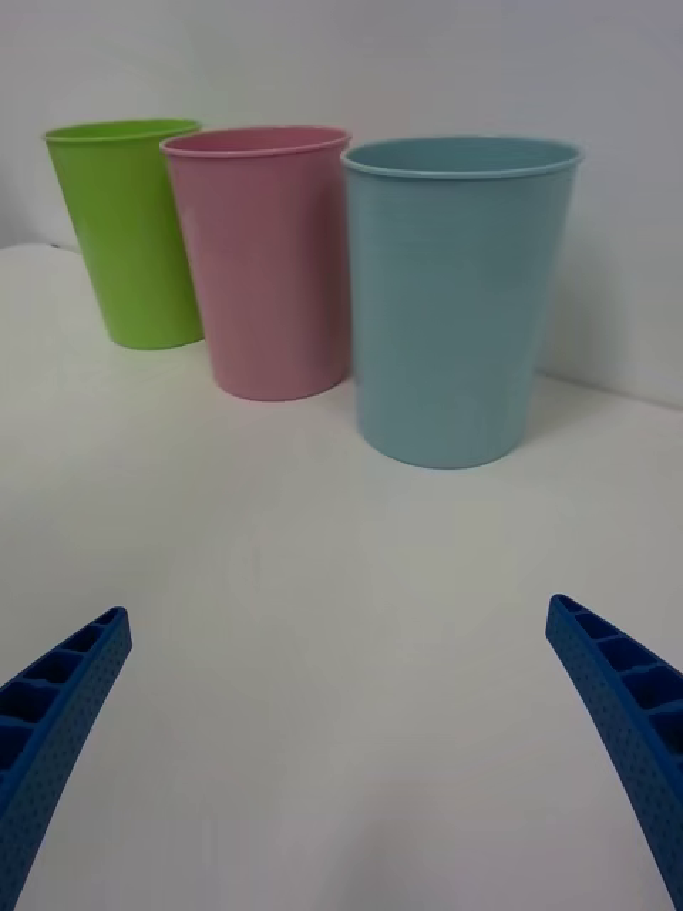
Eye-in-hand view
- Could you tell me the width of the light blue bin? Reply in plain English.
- The light blue bin measures 5.6 inches across.
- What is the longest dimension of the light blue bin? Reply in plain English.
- The actual length of the light blue bin is close to 10.5 inches.
